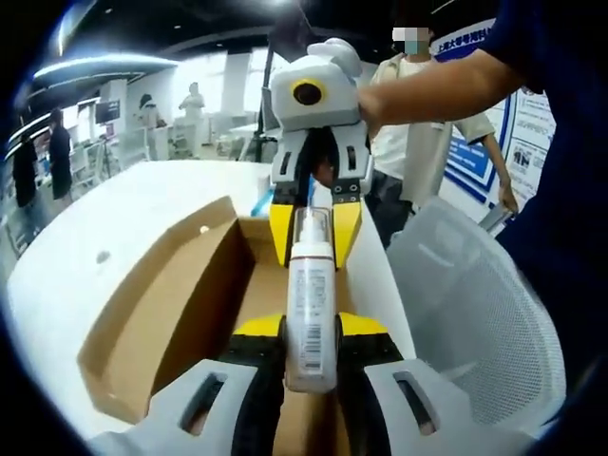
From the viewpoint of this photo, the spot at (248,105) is 397.2 cm away.
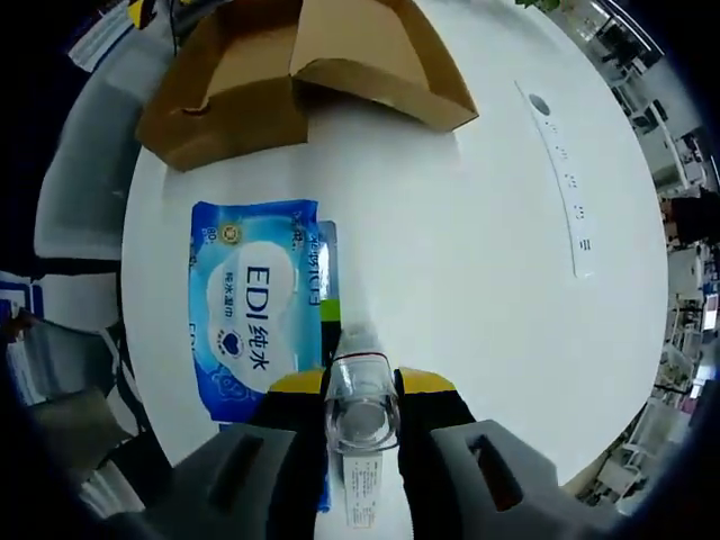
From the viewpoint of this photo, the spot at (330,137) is 20.2 cm away.
